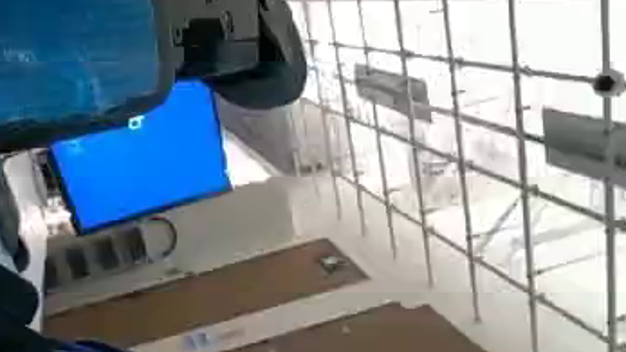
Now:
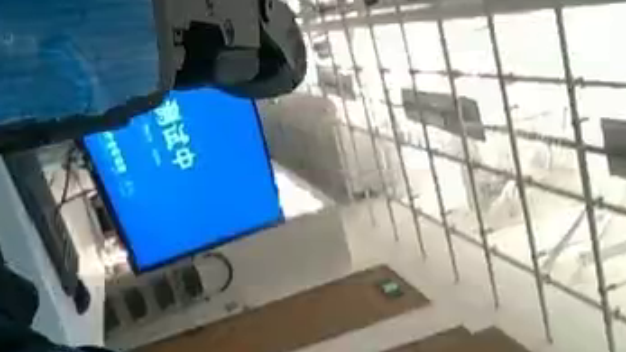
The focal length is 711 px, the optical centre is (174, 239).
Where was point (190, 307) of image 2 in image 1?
[132, 270]
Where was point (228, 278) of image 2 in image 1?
[171, 243]
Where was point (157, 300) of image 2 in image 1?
[100, 261]
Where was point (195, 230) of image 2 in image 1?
[142, 194]
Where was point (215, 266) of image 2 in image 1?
[159, 230]
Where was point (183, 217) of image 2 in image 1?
[129, 181]
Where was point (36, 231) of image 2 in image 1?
out of view
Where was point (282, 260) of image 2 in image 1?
[226, 229]
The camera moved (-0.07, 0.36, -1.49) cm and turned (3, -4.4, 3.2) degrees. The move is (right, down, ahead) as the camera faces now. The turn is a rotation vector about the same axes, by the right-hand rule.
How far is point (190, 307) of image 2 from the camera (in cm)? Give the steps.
In image 1: (132, 270)
Lens distortion: small
Without the rotation = (132, 270) rotated by (-3, 4.4, -3.2) degrees = (189, 308)
Parallax in x = 189 - 190 = -1 px, too small to triangulate
Depth by eye ≈ 471.9 cm
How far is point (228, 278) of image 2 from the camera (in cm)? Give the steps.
In image 1: (171, 243)
Lens distortion: small
Without the rotation = (171, 243) rotated by (-3, 4.4, -3.2) degrees = (227, 279)
Parallax in x = 227 - 228 = -1 px, too small to triangulate
Depth by eye ≈ 477.0 cm
